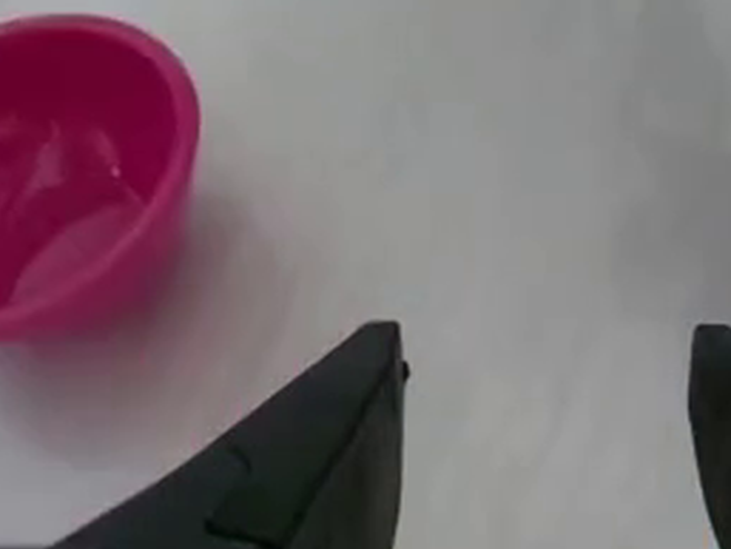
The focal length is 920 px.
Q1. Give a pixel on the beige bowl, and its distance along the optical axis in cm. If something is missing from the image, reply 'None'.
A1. None

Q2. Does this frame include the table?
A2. Yes

